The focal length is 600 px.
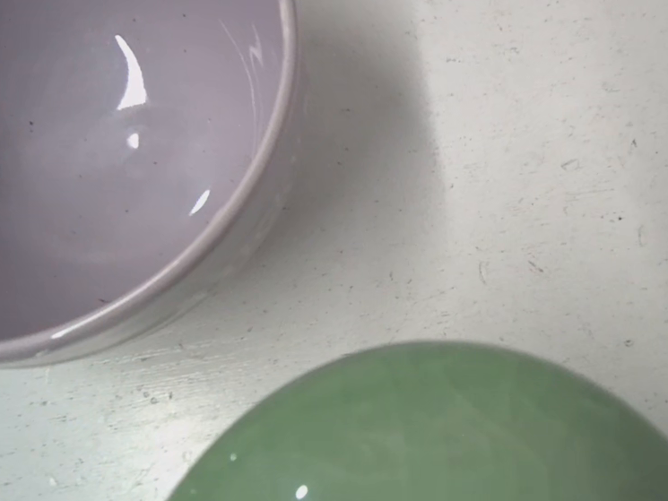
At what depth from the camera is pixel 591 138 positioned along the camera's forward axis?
18.3 cm

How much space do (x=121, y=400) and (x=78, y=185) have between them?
0.193 feet

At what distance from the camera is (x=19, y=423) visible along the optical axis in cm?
17.9

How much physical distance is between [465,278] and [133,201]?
10.0 cm

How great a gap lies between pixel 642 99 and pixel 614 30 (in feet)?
0.080

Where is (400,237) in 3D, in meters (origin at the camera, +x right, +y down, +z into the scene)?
(0.021, -0.004, 0.180)

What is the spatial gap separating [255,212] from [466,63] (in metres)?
0.099

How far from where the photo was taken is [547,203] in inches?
7.04

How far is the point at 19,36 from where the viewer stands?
0.171 meters

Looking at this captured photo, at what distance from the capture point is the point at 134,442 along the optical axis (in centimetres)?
17.5

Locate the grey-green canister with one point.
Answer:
[433, 487]

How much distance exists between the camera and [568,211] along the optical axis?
0.178 m

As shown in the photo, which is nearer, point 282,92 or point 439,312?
point 282,92

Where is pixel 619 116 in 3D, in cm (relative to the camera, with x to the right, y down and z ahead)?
(9.2, -4.0, 18.3)

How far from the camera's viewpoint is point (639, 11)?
0.627ft

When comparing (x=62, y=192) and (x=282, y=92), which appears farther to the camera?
(x=62, y=192)

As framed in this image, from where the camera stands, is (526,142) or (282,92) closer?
(282,92)

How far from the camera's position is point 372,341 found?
0.174m
